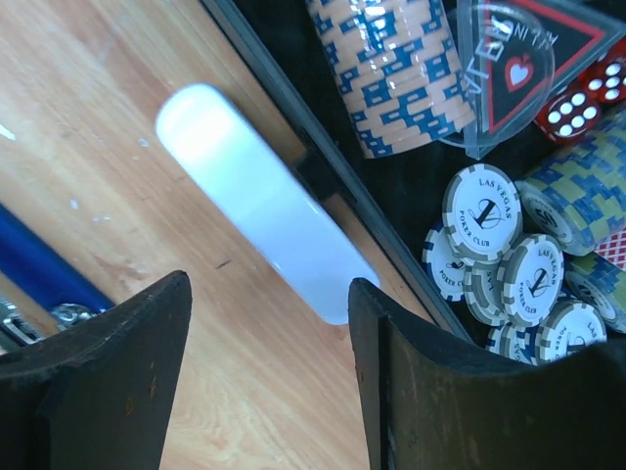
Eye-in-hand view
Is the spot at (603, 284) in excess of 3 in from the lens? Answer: yes
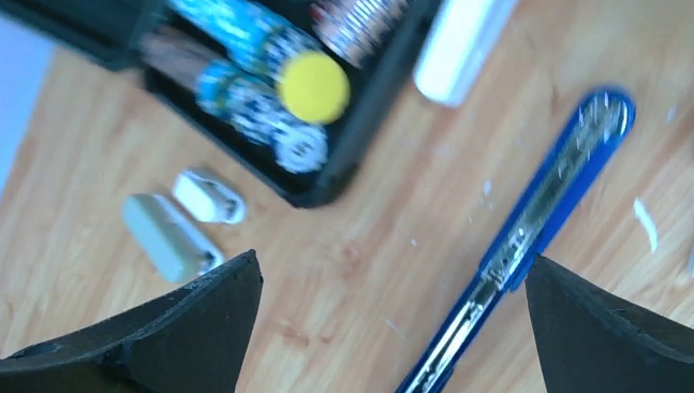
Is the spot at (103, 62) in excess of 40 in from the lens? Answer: no
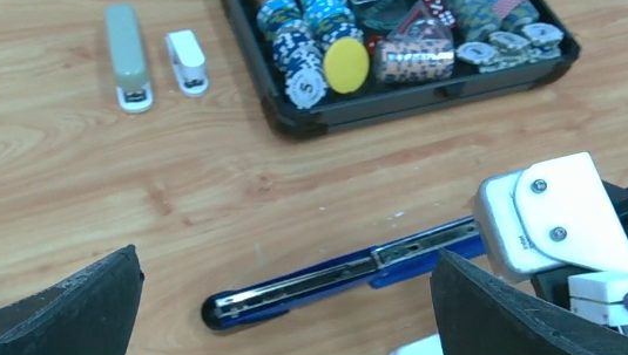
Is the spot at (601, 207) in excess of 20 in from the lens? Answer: no
